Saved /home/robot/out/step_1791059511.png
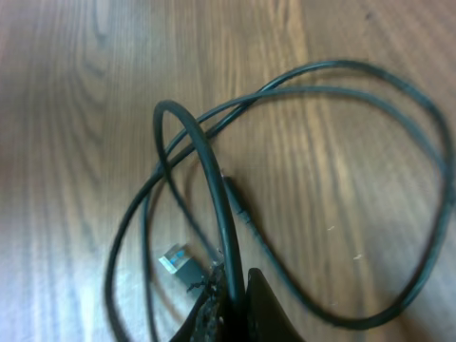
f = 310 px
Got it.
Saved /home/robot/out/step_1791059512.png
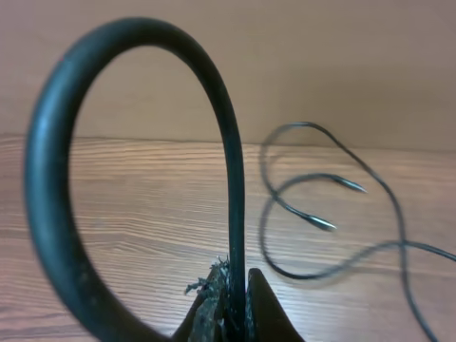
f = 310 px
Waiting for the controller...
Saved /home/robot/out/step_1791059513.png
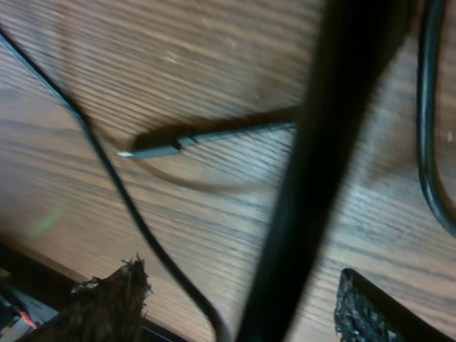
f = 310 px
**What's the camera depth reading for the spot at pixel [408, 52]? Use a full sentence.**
The camera is separated from the spot at pixel [408, 52] by 0.078 meters.

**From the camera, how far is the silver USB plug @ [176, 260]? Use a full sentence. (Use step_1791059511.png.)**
From where the picture was taken, the silver USB plug @ [176, 260] is about 0.177 meters away.

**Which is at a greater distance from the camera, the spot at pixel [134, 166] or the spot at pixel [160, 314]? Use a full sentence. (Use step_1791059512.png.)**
Of the spot at pixel [134, 166] and the spot at pixel [160, 314], the one with the larger depth is the spot at pixel [134, 166].

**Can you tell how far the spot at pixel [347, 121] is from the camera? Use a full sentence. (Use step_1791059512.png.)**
The depth at the spot at pixel [347, 121] is 0.395 meters.

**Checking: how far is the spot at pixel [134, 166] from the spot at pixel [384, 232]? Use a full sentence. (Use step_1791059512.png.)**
Taking depth into account, the spot at pixel [134, 166] and the spot at pixel [384, 232] are 0.359 meters apart.

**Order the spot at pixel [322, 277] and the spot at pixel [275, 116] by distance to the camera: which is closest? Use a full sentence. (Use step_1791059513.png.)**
From the camera's viewpoint, the closer of the spot at pixel [322, 277] and the spot at pixel [275, 116] is the spot at pixel [275, 116].

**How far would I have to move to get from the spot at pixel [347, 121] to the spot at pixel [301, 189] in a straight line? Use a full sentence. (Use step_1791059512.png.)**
Going straight from the spot at pixel [347, 121] to the spot at pixel [301, 189] covers 0.107 meters.

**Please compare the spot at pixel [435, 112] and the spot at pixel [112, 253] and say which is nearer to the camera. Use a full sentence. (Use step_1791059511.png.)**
Between the spot at pixel [435, 112] and the spot at pixel [112, 253], the one closer to the camera is the spot at pixel [435, 112].

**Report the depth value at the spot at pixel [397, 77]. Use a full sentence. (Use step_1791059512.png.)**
The distance between the lens and the spot at pixel [397, 77] is 0.324 meters.

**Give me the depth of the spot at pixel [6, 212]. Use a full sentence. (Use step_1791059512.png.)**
The camera is separated from the spot at pixel [6, 212] by 0.462 meters.

